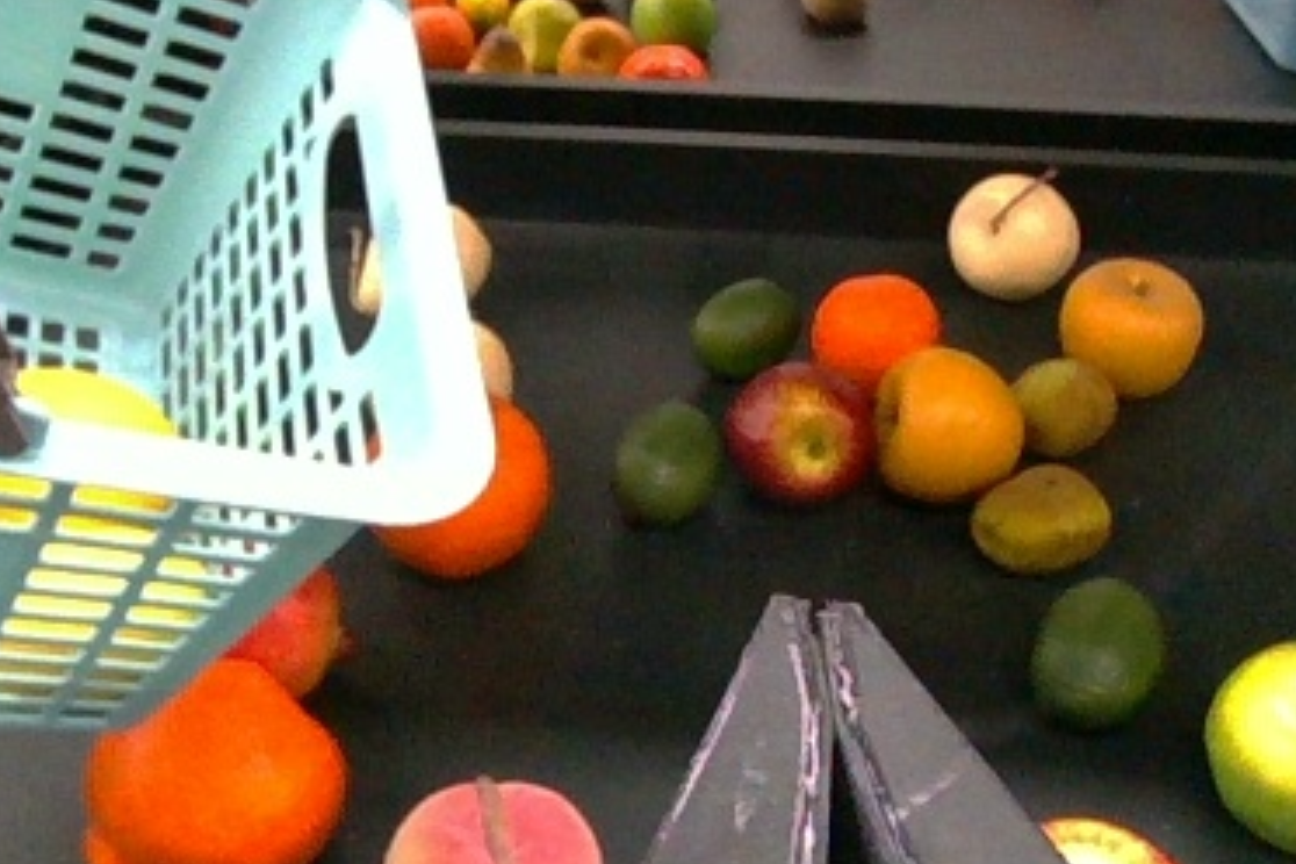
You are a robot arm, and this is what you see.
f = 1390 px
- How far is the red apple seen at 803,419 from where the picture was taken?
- 77.8 cm
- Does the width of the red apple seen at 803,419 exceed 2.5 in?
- yes
